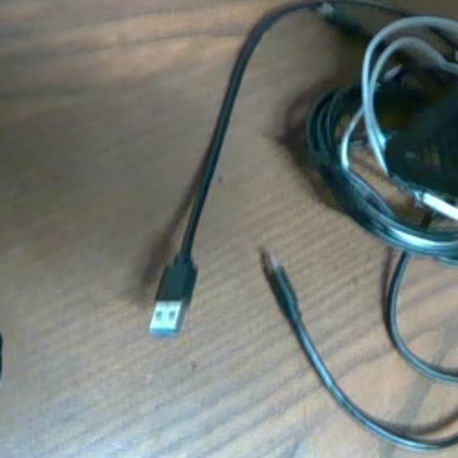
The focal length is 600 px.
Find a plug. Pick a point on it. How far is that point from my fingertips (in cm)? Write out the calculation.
Where the fingertips would meet: at (260, 361), depth ~ 9.5 cm
Plug: at (178, 281), depth ~ 24.7 cm
Forward = object depth - fingertip depth = 24.7 - 9.5 = 15.2 cm
Right of the fingertips ~ -3.5 cm
Down from the fingertips ~ 2.0 cm
Distance = sqrt(forward**2 + right**2 + down**2) = sqrt(15.2**2 + (-3.5)**2 + 2.0**2) = 15.7 cm
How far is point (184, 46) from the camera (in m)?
0.30
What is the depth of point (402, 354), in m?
0.29
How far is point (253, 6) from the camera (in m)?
0.33
